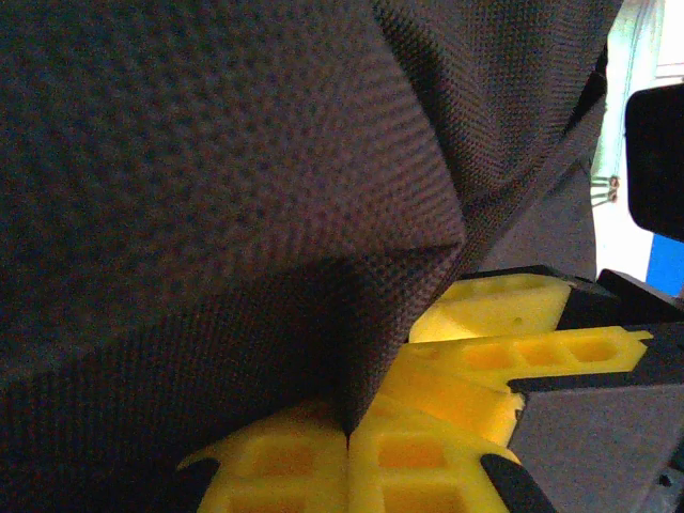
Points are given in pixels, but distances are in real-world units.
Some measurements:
The estimated distance from point (423, 438) to point (331, 179) is 4.9 cm.
The distance from the camera to point (213, 392) comes out to 6.3 cm.
The z-distance from the camera to point (454, 293) is 13.6 cm.
Point (448, 430) and point (331, 179) differ in depth, and the closer of them is point (331, 179).
